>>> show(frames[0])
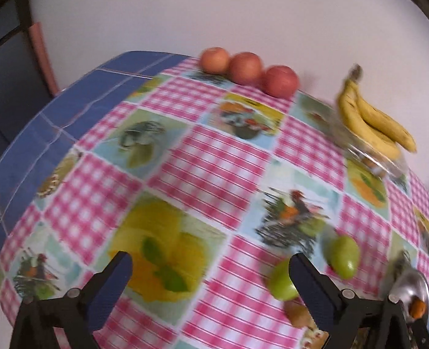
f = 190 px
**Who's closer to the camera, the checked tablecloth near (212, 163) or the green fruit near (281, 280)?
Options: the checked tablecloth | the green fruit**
the green fruit

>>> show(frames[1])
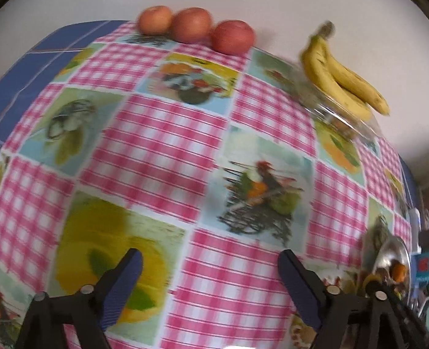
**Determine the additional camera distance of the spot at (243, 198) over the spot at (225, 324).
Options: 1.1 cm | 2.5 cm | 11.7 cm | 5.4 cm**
5.4 cm

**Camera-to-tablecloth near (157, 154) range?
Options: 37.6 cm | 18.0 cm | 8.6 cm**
18.0 cm

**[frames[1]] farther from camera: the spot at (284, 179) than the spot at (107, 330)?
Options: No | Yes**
Yes

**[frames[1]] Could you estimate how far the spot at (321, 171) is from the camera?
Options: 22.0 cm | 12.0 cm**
22.0 cm

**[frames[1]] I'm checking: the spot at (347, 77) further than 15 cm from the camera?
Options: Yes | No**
Yes

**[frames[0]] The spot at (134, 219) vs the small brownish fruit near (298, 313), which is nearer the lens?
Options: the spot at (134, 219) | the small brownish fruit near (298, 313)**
the small brownish fruit near (298, 313)

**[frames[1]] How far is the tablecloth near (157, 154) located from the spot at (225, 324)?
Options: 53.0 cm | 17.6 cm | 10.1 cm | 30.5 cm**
17.6 cm

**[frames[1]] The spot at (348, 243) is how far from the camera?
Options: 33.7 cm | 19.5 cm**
19.5 cm

